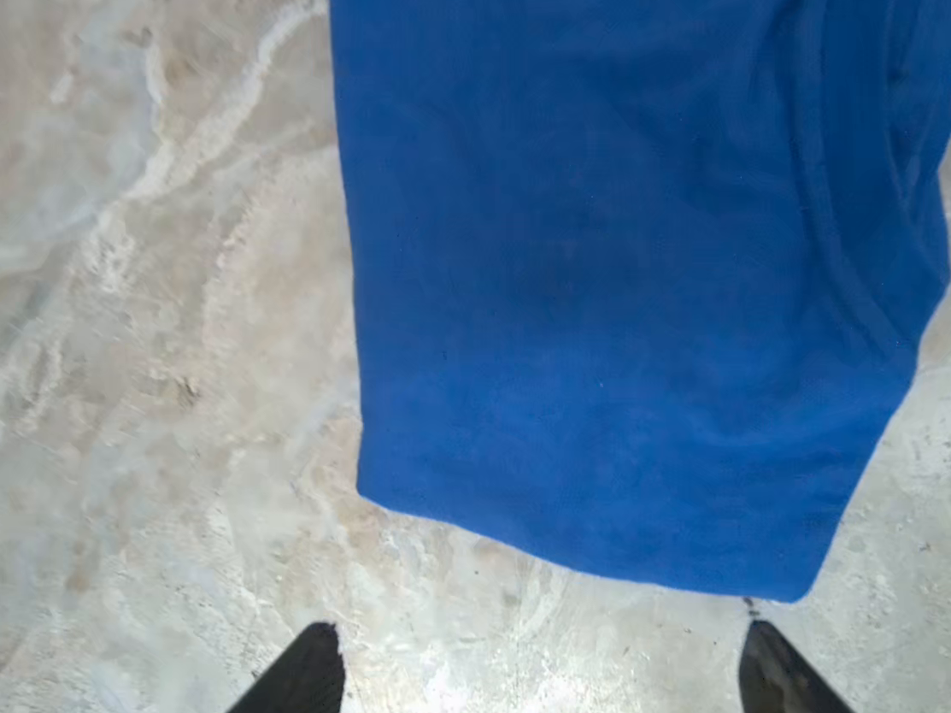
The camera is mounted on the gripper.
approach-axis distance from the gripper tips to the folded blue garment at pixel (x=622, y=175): 4.1in.
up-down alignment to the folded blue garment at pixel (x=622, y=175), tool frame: 1.9in up.
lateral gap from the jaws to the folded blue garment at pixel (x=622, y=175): 1.2in to the right.
